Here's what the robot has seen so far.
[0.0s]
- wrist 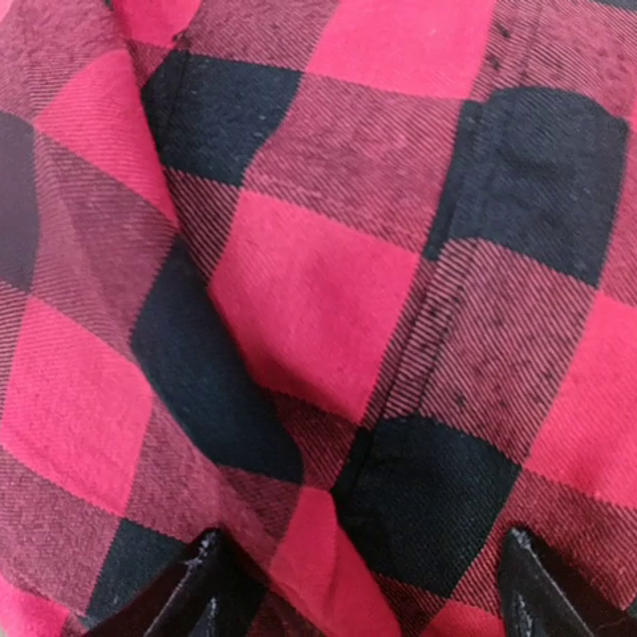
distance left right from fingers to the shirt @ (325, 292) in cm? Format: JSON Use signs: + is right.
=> {"right_cm": -0.8}
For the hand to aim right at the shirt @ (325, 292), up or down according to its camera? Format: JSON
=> {"result": "up"}
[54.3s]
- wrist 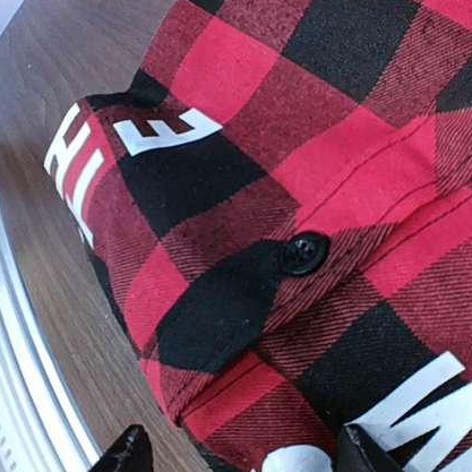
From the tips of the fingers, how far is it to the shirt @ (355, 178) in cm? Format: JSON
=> {"result_cm": 7.7}
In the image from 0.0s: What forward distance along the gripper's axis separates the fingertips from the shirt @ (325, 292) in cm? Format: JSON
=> {"result_cm": 2.4}
